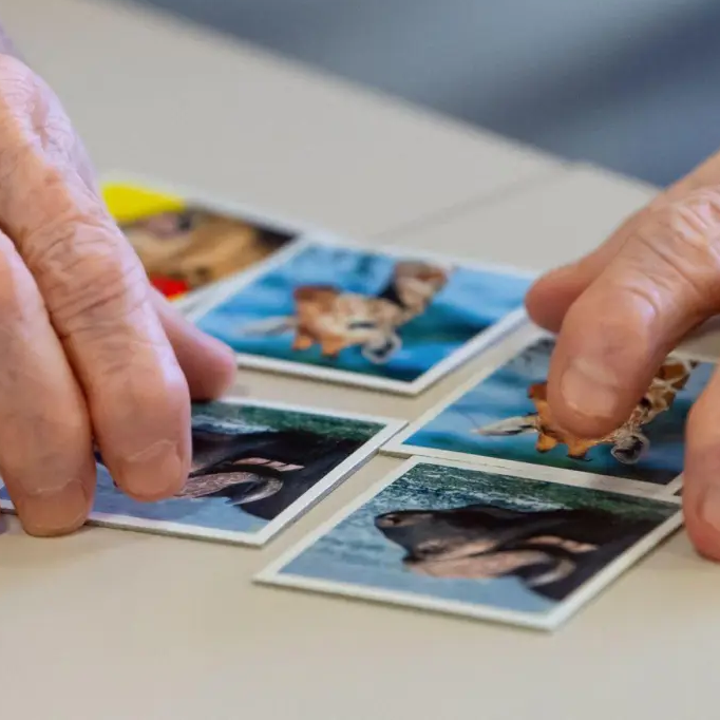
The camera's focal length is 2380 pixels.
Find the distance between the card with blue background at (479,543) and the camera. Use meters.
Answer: 0.395
